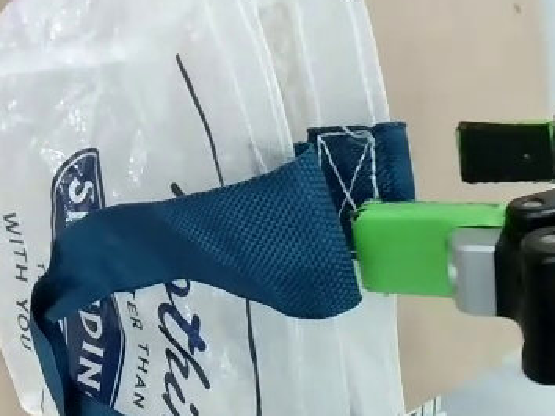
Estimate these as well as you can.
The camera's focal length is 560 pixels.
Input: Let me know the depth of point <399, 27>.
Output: About 55.3 centimetres.
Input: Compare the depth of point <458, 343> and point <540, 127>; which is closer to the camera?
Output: Point <540, 127> is closest.
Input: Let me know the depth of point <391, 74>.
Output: Depth: 55.1 centimetres.
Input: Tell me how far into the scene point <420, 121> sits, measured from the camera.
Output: The depth is 58.4 centimetres.
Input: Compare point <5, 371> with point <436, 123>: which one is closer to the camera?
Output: Point <5, 371>, it seems.
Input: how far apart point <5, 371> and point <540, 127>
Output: It comes to 36.6 centimetres.
